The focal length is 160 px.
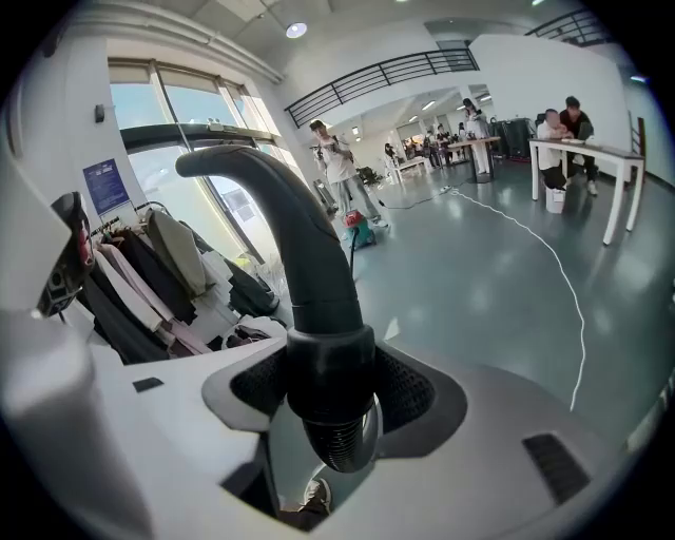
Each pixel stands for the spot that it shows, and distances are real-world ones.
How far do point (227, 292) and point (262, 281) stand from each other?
1059 mm

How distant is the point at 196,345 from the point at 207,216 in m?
1.656

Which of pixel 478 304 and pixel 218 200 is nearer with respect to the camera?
pixel 478 304

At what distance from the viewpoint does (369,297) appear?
1.297m

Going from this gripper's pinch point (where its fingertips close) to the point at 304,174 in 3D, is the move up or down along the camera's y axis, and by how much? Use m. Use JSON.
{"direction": "up", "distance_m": 2.499}

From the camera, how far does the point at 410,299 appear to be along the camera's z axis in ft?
3.614

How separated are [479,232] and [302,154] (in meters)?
4.676

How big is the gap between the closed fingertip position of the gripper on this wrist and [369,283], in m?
1.387

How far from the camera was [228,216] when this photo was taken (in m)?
1.951

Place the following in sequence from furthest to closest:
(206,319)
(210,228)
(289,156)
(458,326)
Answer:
1. (289,156)
2. (210,228)
3. (206,319)
4. (458,326)

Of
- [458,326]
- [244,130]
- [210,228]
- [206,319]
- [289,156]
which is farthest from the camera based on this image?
[289,156]

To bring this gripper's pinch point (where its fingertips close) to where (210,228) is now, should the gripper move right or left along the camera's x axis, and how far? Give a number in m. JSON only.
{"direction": "left", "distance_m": 1.596}

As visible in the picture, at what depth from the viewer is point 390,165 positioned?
4.909 m

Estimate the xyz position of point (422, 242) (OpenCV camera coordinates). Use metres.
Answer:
(0.957, -0.253, 1.589)

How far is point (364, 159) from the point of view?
7948mm

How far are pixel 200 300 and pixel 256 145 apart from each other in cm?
339.4

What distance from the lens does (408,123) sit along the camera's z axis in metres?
6.401

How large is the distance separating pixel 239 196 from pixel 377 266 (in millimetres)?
2335

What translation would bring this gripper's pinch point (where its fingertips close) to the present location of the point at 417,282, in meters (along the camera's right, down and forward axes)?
(0.679, 0.083, 1.094)

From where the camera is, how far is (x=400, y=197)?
10.608 feet

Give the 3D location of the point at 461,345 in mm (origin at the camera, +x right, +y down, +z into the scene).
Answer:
(700, 442, 683)

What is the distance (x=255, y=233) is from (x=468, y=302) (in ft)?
9.098

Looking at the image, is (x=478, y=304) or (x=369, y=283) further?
(x=369, y=283)

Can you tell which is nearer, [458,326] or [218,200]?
[458,326]

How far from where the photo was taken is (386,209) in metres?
2.943

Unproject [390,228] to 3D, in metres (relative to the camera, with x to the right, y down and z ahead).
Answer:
(0.813, -0.534, 2.187)

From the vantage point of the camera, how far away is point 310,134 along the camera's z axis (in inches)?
158.33
